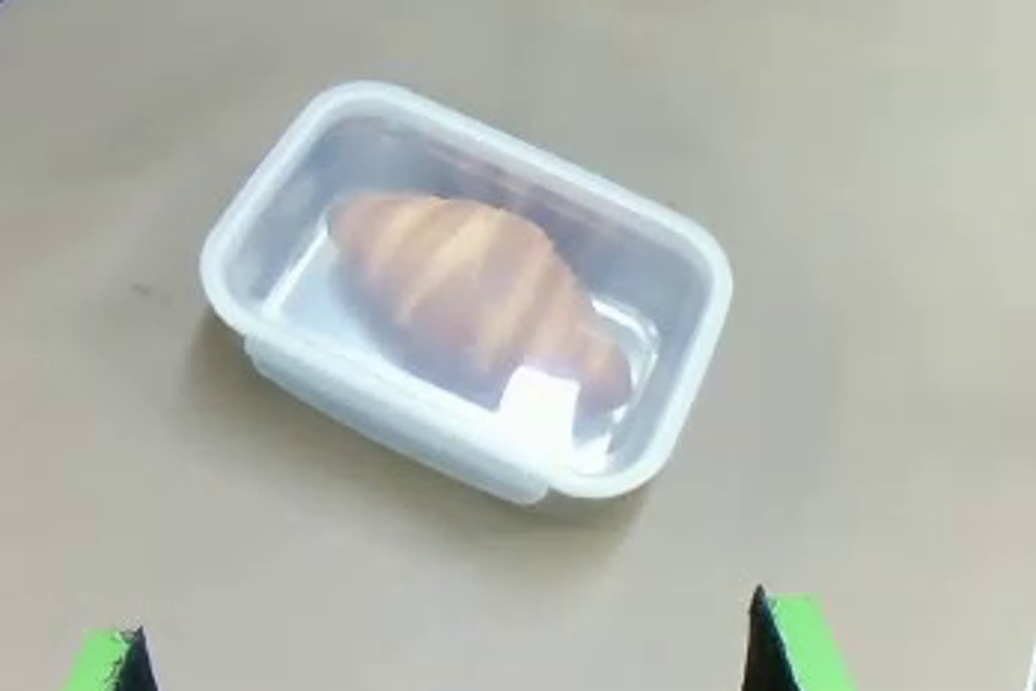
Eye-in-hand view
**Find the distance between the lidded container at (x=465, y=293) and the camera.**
It's roughly 0.474 m from the lens.

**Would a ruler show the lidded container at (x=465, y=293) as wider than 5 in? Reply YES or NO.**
YES.

